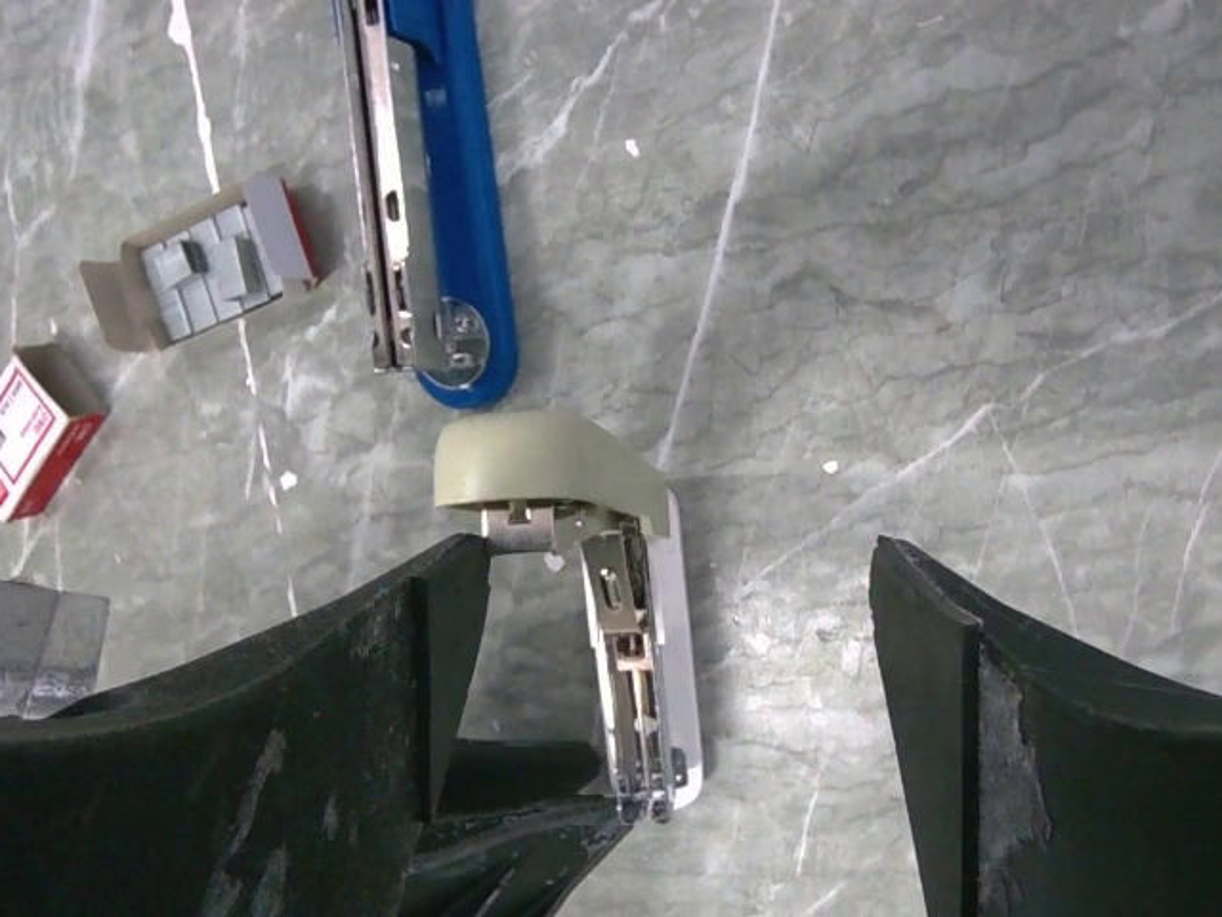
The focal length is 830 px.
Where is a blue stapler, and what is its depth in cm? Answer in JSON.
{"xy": [422, 138], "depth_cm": 24.2}
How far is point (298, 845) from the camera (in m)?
0.083
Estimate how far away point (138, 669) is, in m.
0.353
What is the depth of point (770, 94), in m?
0.225
